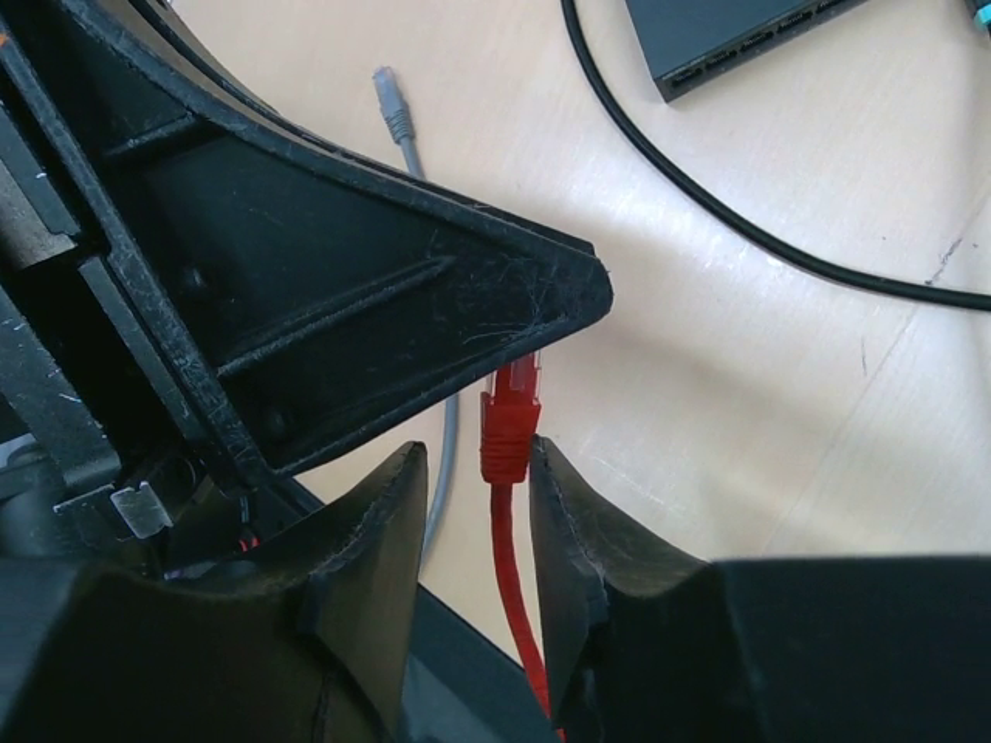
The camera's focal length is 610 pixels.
The dark grey box at (x=692, y=39) closer than 50 centimetres to the fingertips? (Y/N) Y
